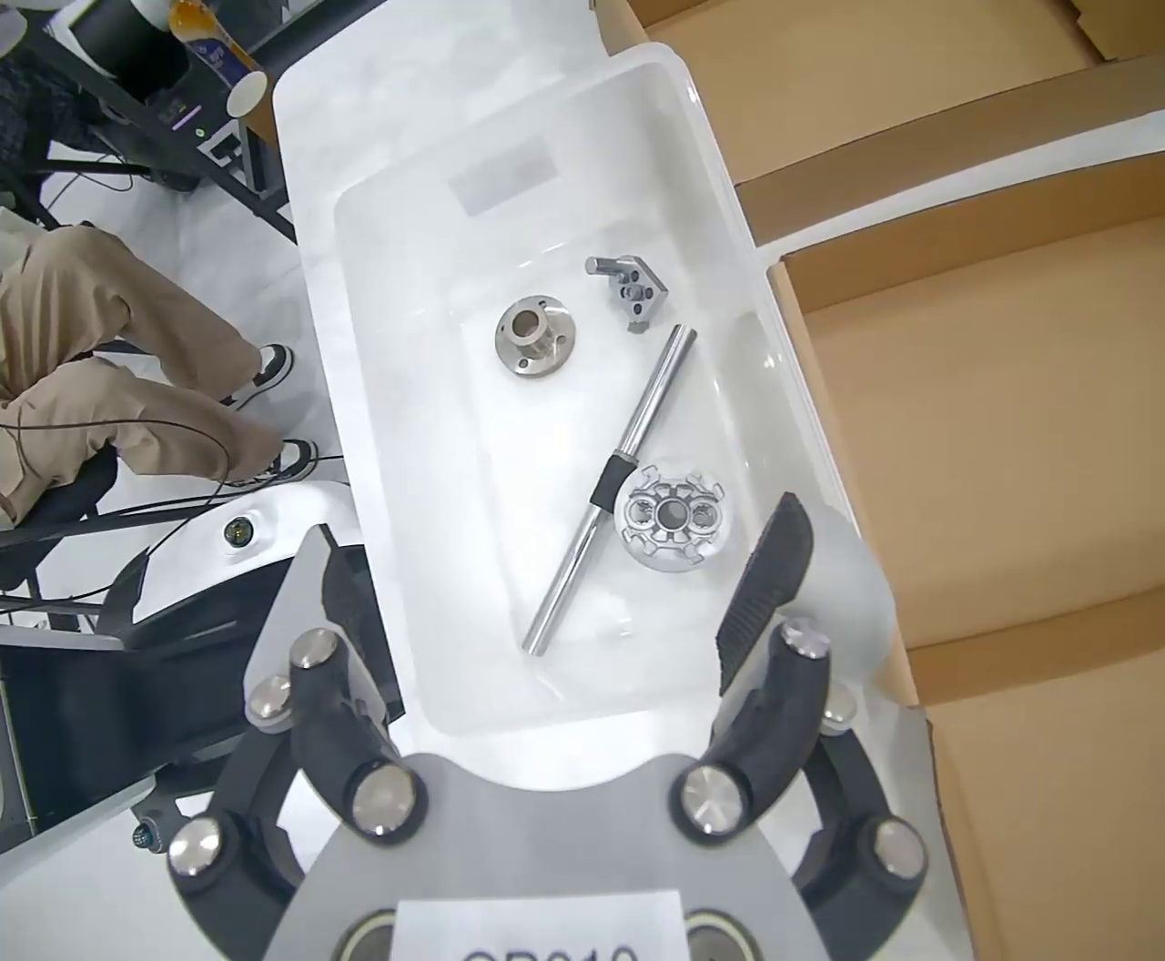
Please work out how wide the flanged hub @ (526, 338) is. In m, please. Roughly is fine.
0.06

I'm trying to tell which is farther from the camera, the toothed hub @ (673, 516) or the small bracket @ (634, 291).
small bracket

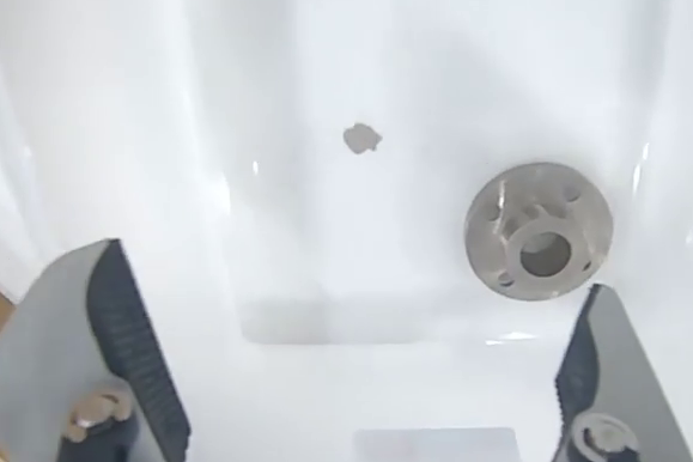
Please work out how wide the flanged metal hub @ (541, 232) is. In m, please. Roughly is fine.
0.05

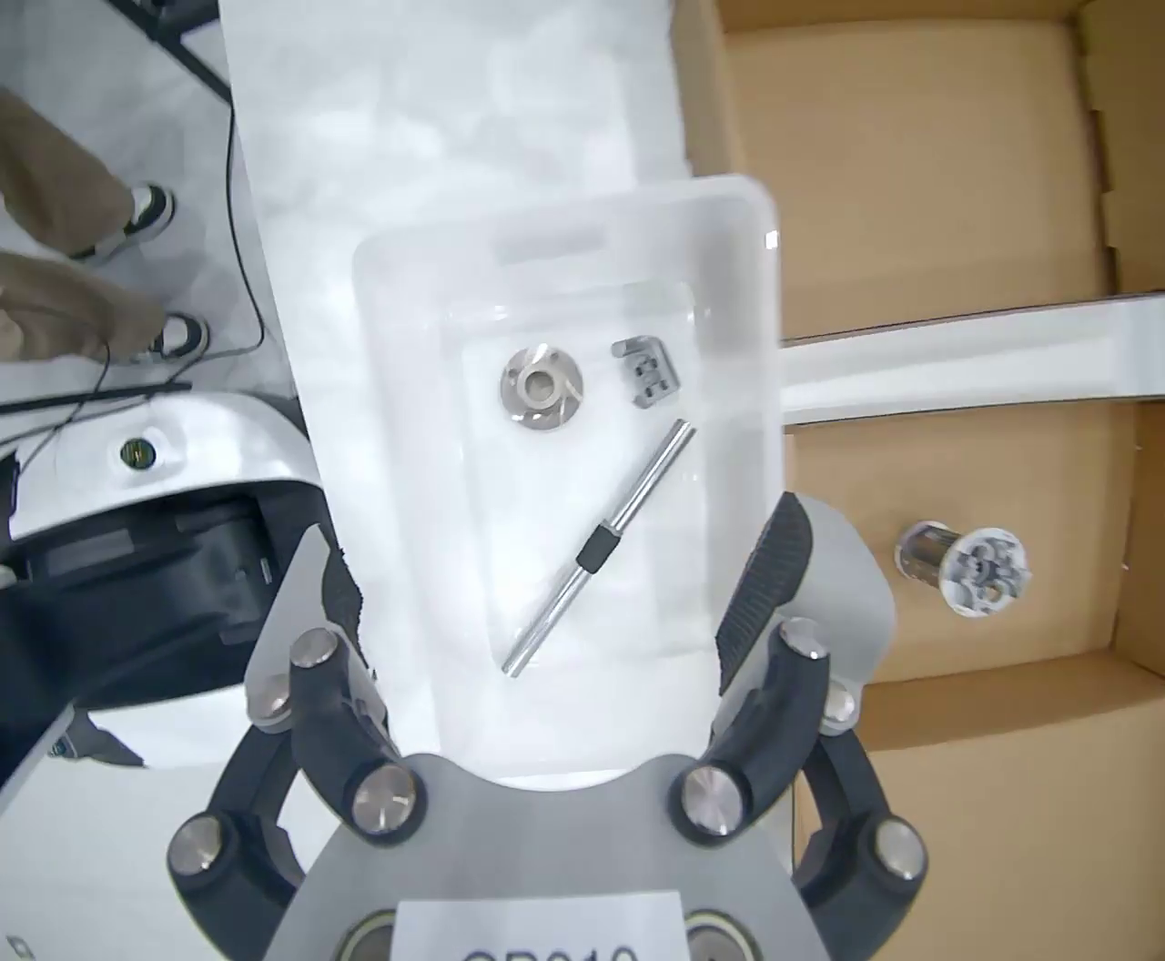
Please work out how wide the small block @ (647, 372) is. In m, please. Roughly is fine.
0.03

